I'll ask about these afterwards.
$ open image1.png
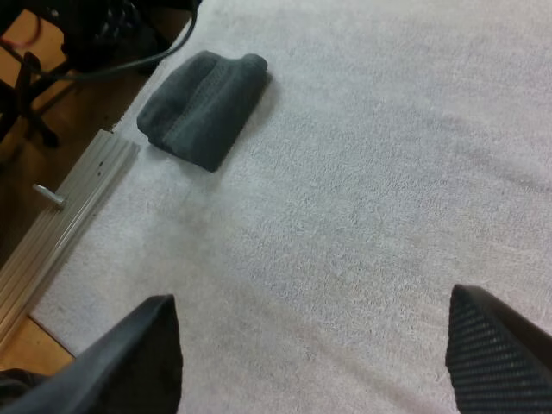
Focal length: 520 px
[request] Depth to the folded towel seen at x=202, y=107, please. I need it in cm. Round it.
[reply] 63
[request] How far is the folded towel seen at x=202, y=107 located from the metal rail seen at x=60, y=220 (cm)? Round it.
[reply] 24
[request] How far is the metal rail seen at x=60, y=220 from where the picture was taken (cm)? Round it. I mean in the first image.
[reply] 69
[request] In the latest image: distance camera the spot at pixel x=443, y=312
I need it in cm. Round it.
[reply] 45
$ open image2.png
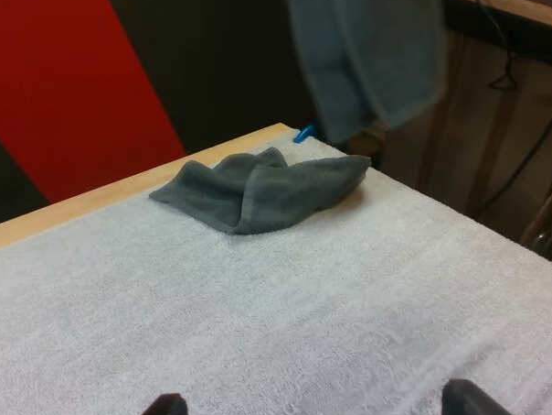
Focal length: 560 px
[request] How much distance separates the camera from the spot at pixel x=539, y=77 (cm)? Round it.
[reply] 125
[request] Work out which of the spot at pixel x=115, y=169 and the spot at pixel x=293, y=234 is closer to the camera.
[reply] spot at pixel x=293, y=234
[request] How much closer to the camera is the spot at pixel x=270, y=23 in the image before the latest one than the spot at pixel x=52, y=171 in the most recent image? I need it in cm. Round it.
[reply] 42
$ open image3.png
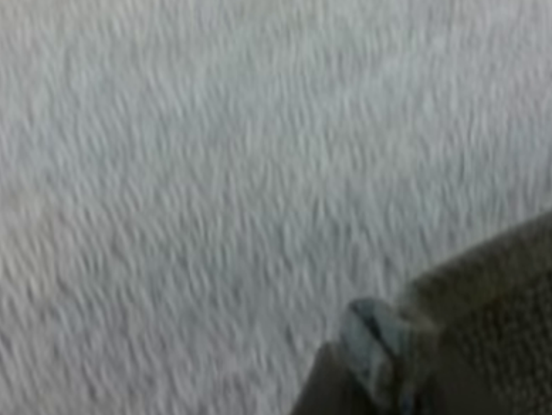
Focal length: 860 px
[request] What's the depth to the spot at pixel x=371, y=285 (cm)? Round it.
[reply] 17
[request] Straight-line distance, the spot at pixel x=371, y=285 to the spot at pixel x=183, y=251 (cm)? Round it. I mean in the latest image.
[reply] 4
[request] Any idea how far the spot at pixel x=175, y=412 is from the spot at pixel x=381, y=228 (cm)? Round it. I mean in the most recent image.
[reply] 5
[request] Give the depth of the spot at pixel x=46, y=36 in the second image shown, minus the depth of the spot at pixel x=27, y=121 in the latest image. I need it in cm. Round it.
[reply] 80
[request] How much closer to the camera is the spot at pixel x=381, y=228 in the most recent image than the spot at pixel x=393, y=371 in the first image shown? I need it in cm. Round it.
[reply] 28
